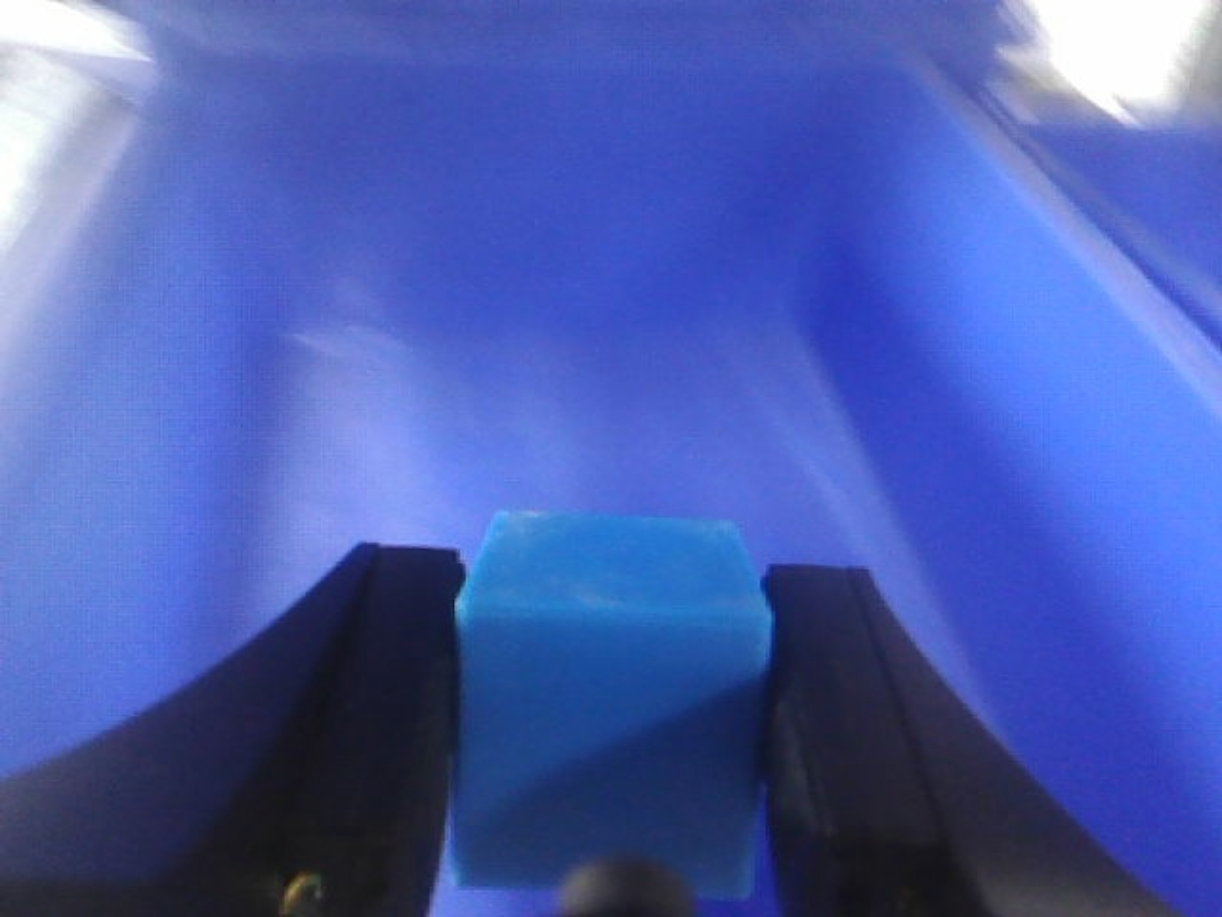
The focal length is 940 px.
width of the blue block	32 mm.
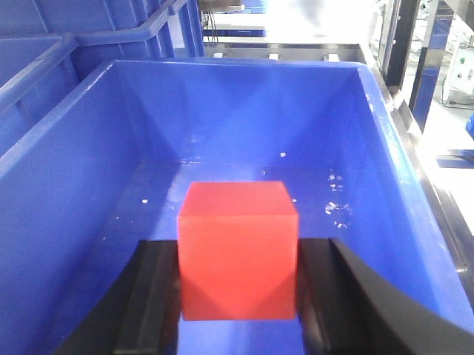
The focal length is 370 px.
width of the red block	34 mm.
